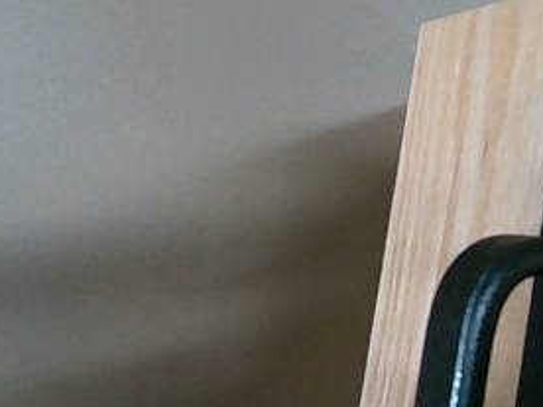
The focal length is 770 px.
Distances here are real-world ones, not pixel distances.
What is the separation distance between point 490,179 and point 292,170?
0.638 feet

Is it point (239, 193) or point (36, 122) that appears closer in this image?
point (36, 122)

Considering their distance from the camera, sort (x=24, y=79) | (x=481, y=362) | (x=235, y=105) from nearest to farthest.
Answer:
(x=481, y=362)
(x=24, y=79)
(x=235, y=105)

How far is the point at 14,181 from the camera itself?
35.9 cm

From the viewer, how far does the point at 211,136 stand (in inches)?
15.59

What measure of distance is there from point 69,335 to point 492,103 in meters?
0.24

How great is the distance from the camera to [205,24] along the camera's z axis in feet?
1.29

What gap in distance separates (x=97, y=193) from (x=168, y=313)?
71mm

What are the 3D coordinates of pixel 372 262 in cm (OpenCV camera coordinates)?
(5.8, 3.4, 43.7)

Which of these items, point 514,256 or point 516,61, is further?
point 516,61

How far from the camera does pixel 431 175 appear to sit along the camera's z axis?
254 millimetres

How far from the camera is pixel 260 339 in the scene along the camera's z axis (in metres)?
0.41

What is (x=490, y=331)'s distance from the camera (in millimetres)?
145

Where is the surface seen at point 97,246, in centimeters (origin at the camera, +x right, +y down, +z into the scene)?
(-8.6, 2.2, 37.6)

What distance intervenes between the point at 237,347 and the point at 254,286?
0.03 m

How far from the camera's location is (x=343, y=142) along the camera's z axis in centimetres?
42.6

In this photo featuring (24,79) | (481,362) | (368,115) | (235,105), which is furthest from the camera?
(368,115)

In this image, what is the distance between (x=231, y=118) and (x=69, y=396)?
0.16 metres

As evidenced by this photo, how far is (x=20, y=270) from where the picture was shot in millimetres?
362

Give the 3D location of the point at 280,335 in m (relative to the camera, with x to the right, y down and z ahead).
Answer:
(0.005, 0.073, 0.417)

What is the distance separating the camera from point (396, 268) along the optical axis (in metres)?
0.26

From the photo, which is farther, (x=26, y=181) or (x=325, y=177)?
(x=325, y=177)

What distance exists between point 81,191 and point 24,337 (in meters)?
0.07
